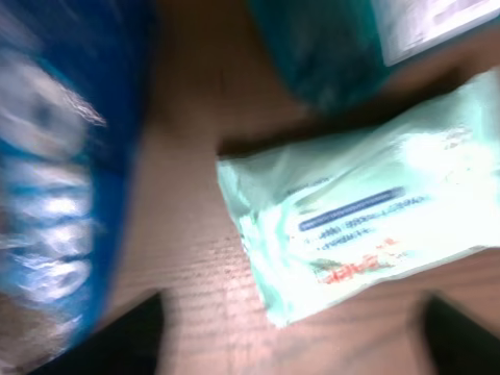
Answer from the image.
Tapping the blue Oreo pack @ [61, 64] on its right side as the camera sees it: will that move the blue Oreo pack away from the pale green soft packet @ [363, 206]?
[A] no
[B] yes
Answer:
[B] yes
If the image were wrongly displayed as its mirror image, which way would one look from the blue Oreo pack to find the pale green soft packet @ [363, 206], left or right?
[A] left
[B] right
Answer:
[A] left
